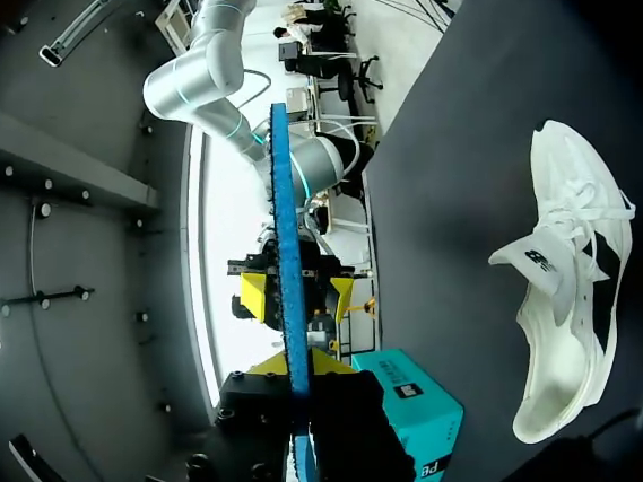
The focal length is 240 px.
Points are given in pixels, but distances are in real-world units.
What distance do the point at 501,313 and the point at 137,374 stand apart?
349.9cm

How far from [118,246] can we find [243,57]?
4028 millimetres

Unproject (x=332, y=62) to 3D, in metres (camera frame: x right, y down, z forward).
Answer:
(0.188, -2.293, 2.431)

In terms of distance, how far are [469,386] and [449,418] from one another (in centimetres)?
7.1

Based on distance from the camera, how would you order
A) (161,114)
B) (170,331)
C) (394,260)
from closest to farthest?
1. (161,114)
2. (394,260)
3. (170,331)

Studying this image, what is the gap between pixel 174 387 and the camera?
2510 mm

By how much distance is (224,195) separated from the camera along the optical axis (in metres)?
3.278

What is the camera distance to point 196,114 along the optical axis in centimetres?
37.2

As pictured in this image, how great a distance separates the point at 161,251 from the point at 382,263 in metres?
3.026

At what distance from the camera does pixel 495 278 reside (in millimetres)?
287

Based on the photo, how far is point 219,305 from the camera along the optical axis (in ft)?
10.274

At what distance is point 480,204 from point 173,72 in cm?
55.3

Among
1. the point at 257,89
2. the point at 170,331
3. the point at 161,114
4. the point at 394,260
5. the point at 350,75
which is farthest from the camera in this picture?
the point at 257,89

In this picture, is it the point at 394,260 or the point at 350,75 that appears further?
the point at 350,75

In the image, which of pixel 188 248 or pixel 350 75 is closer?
pixel 350 75

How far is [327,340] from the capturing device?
2789 millimetres

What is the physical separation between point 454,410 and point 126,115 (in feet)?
12.973

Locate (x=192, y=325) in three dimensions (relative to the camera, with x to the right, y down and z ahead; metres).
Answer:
(-1.682, 1.097, 2.660)

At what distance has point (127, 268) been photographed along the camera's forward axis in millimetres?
2279

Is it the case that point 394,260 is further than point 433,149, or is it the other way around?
point 394,260

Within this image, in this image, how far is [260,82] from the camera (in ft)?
11.115

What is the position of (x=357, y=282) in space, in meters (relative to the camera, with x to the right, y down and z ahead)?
(0.508, 0.577, 3.270)

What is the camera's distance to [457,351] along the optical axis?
375mm
